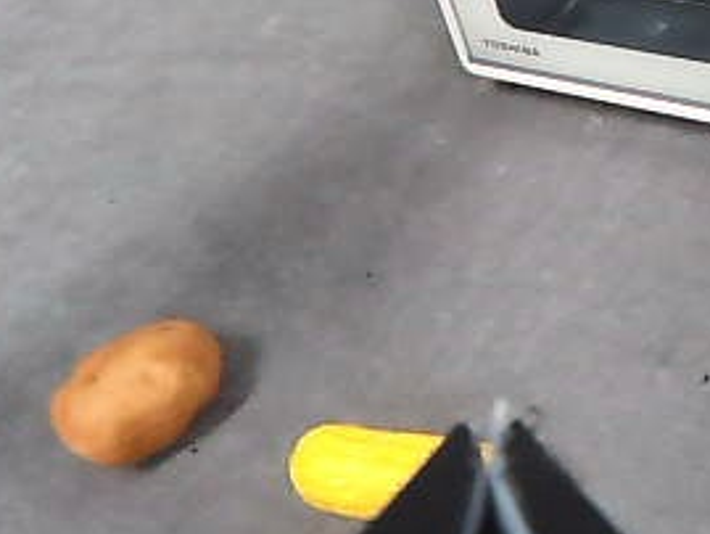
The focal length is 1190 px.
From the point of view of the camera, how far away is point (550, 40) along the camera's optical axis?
0.697 metres

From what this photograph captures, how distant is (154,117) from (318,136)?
140mm

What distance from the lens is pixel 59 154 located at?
0.885m

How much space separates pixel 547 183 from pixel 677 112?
0.291 feet

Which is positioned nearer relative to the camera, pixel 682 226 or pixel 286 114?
pixel 682 226

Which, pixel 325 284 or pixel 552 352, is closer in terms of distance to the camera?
pixel 552 352

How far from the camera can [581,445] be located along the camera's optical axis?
58.8 cm

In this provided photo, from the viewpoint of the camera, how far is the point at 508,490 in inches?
4.35

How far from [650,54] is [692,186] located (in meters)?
0.081

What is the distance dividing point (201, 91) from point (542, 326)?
358mm

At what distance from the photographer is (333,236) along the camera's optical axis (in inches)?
29.18

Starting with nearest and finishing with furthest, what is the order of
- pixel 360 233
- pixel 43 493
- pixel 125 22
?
pixel 43 493, pixel 360 233, pixel 125 22

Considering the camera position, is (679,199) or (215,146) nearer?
(679,199)

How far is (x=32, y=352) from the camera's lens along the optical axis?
76.0cm

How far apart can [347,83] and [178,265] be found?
6.99 inches

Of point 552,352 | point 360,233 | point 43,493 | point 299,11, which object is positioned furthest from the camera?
point 299,11

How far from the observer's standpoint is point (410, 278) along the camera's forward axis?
699mm

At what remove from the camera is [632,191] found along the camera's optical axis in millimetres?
686

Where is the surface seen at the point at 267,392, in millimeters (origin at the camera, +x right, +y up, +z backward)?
(-48, -70, -678)

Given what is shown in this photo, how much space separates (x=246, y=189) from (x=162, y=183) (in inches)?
2.59

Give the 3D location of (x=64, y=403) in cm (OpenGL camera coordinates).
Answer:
(-15.1, -7.1, -65.2)

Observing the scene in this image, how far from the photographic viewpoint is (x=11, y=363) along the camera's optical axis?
758mm

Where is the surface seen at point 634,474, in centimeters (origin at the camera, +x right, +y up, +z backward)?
(13.5, -10.1, -56.9)
